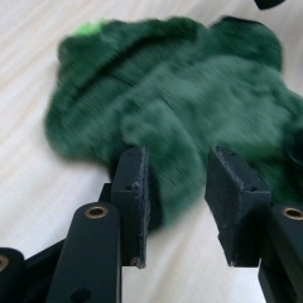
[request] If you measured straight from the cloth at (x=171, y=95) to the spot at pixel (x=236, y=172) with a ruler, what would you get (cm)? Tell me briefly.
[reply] Somewhere around 8.9 centimeters.
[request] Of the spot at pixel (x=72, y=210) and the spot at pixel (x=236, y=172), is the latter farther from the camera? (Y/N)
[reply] N
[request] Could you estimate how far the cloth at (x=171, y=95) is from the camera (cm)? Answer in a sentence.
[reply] It's about 16.2 centimeters away.
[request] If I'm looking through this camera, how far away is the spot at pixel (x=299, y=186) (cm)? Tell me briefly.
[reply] 15.3 centimeters from the camera.
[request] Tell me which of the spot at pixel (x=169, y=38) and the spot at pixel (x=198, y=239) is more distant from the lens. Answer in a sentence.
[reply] The spot at pixel (x=169, y=38) is further away.
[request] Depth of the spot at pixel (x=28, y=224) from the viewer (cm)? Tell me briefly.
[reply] Approximately 16.8 centimeters.
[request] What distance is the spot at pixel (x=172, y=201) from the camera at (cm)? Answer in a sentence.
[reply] The spot at pixel (x=172, y=201) sits about 15.4 centimeters away.
